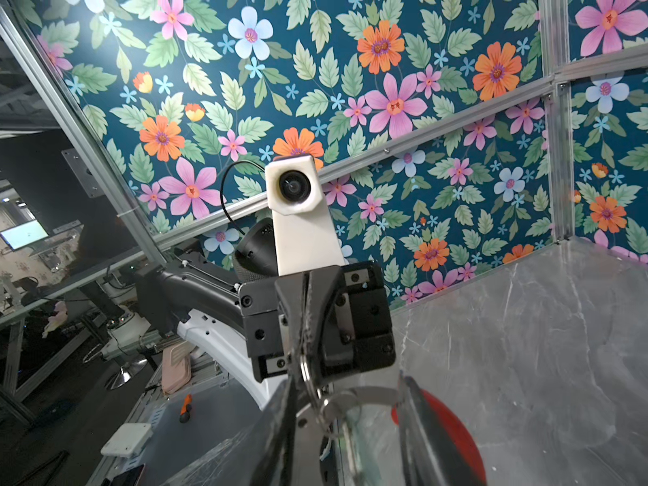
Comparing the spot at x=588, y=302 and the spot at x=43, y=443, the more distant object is the spot at x=43, y=443.
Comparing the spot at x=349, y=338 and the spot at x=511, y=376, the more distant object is the spot at x=511, y=376.
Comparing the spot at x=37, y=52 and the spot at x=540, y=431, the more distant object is the spot at x=37, y=52.
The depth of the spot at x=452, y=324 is 61.7 cm.
